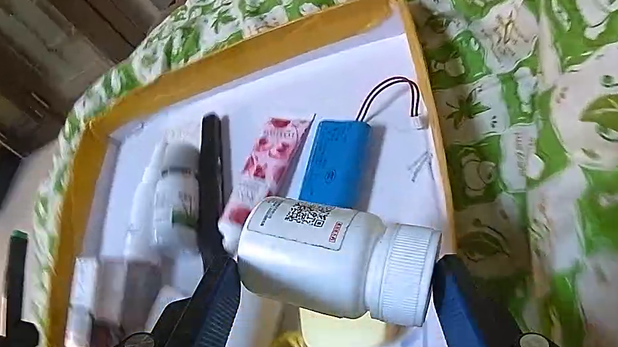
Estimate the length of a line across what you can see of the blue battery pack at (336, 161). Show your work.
Actual size ≈ 3.5 cm
Edges: (308, 156), (366, 167)
Size in pixels = √((366 − 308)² + (167 − 156)²) = 59 px
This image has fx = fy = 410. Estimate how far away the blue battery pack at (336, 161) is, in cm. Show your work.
Distance from the camera = focal length × actual size ÷ size in pixels = 410 × 3.5 ÷ 59 = 24.3 cm
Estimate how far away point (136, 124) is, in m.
0.355
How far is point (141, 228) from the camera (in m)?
0.264
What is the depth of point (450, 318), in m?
0.094
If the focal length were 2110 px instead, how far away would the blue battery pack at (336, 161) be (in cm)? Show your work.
Distance from the camera = focal length × actual size ÷ size in pixels = 2110 × 3.5 ÷ 59 = 125.2 cm
